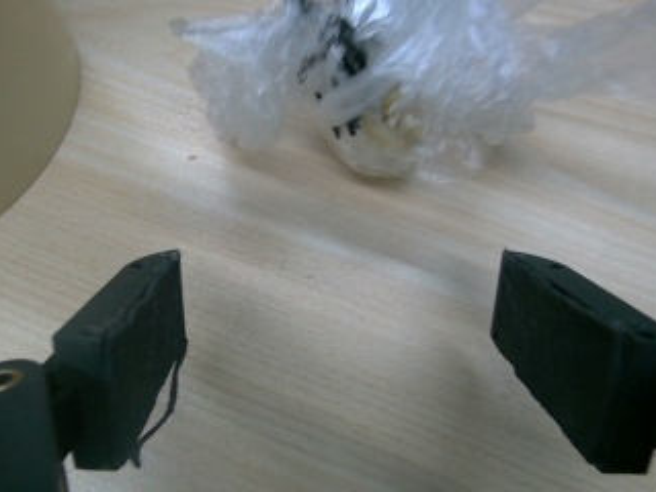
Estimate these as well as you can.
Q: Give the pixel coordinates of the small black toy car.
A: not in this picture
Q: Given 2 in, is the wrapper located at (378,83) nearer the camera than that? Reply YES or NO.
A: NO
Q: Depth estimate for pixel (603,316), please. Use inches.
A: roughly 2.7 in
